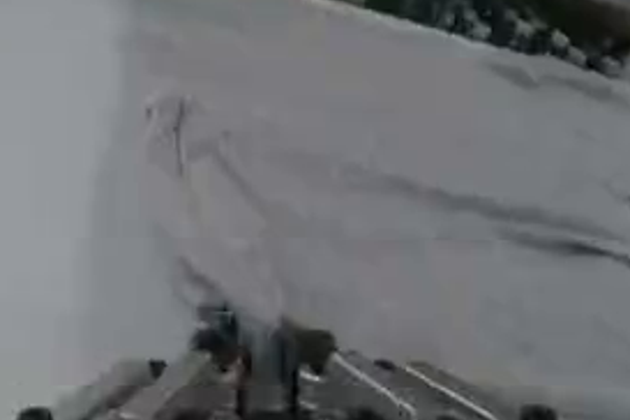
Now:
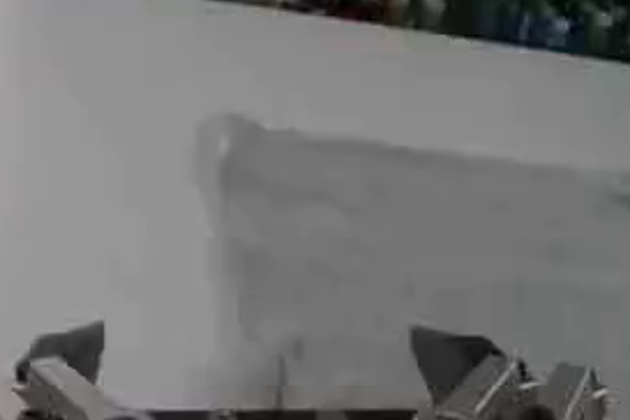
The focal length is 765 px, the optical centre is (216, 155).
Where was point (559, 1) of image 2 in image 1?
[482, 5]
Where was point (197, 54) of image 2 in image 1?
out of view
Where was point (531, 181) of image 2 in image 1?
[472, 202]
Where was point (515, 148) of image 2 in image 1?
[452, 157]
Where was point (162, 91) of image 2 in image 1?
out of view
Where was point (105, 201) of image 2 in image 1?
out of view
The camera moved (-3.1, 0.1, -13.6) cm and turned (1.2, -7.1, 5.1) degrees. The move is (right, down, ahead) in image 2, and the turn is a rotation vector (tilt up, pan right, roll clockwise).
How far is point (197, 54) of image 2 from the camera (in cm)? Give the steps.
Match in image 1: out of view, so can't triangulate
Depth by eye ≈ 55.8 cm
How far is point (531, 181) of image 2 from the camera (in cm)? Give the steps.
Match in image 1: (472, 202)
Lens distortion: small
Corrected for the turn = (472, 202) rotated by (-1.2, 7.1, -5.1) degrees = (587, 192)
Parallax in x = 587 − 531 = 56 px
Pixels from centre = 587 − 216 = 371 px
Depth = (focal length × move right − pixels from centre × move ahead) / parallax = (765 × (-3.1) − 371 × (-13.6)) / 56 = (-2371.5 − (-5045.6)) / 56 = 2674.1 / 56 = 47.8 cm
